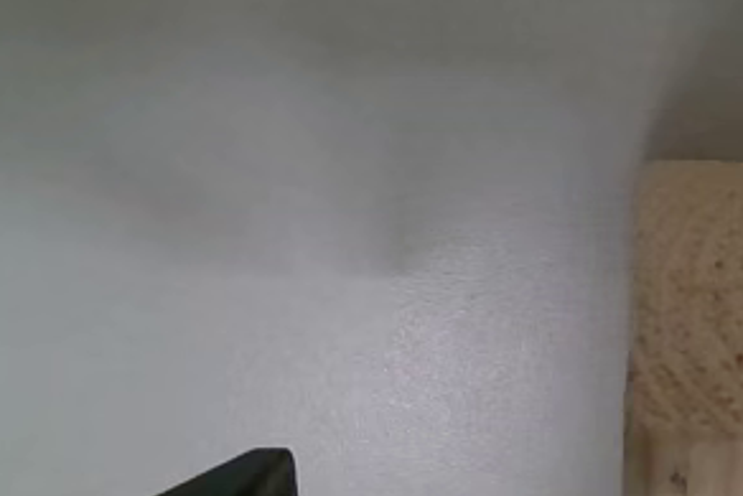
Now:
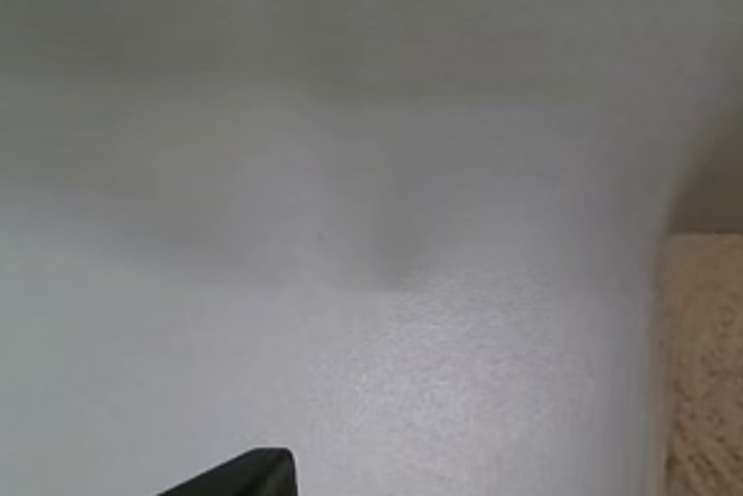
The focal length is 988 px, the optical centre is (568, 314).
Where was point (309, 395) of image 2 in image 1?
[299, 387]
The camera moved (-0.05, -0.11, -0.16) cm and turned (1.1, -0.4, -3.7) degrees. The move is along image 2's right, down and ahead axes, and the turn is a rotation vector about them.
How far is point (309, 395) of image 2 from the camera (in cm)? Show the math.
Match in image 1: (299, 387)
Lens distortion: small
Corrected for the turn = (299, 387) rotated by (-1.1, 0.4, 3.7) degrees = (301, 389)
Disparity in x = 301 − 309 = -8 px, too small to triangulate
Depth ≈ 13.9 cm
